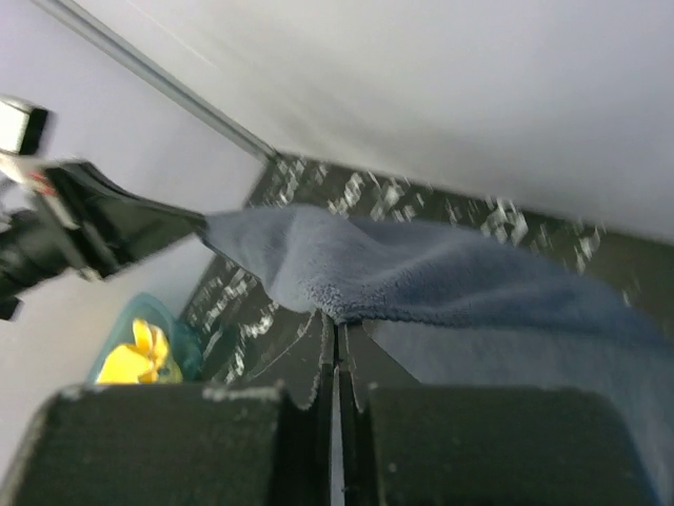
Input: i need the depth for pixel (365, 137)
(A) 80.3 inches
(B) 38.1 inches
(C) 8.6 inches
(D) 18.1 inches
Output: (D)
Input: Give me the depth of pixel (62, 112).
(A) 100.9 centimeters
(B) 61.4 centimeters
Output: (B)
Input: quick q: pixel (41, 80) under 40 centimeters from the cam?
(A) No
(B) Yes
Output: (A)
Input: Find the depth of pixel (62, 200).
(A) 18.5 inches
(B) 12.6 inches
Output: (B)
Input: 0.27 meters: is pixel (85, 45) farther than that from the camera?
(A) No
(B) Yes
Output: (B)
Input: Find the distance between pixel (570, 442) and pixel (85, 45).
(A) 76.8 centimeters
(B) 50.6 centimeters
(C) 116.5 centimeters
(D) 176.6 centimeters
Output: (A)
